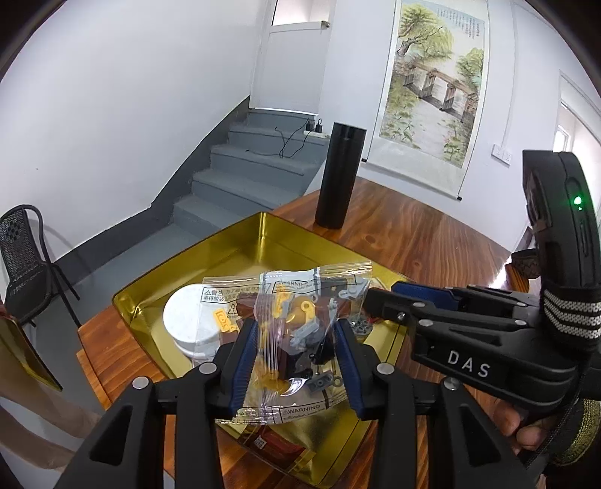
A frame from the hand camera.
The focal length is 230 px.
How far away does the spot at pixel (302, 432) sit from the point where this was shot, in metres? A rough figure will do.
0.17 m from the camera.
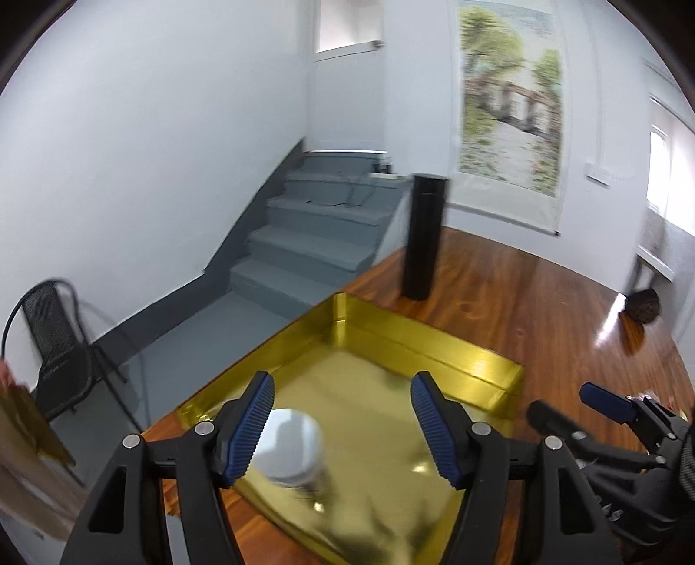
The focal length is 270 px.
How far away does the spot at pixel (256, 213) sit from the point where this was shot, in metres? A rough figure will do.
1.83 m from the camera.
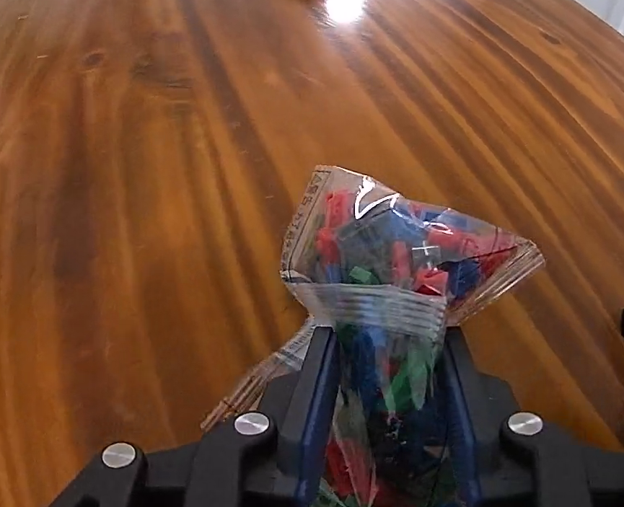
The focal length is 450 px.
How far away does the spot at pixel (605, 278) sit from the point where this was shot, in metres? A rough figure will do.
0.16 m from the camera.
